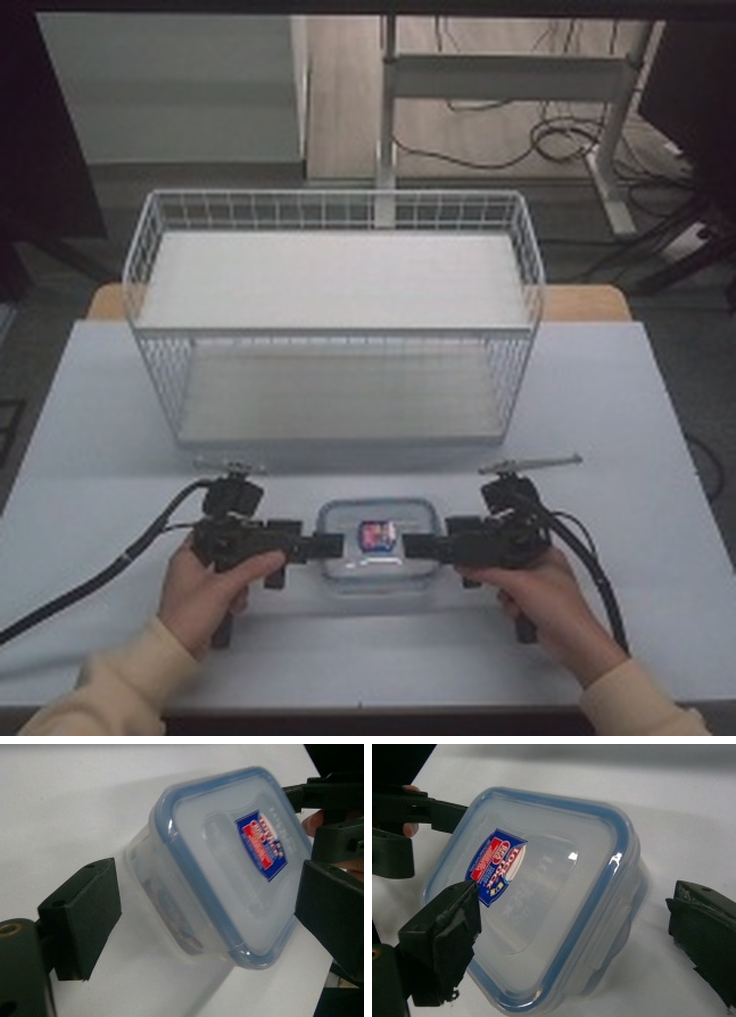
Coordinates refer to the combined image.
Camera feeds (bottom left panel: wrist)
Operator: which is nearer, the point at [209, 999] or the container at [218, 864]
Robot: Looks like the container at [218, 864].
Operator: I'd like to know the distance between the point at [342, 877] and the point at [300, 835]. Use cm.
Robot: It comes to 10.2 centimeters.
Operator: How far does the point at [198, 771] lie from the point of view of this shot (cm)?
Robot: Around 20.9 centimeters.
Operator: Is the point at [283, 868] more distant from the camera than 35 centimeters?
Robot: no
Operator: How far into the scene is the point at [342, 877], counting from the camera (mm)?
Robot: Close to 81 millimeters.
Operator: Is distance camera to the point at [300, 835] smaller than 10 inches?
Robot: yes
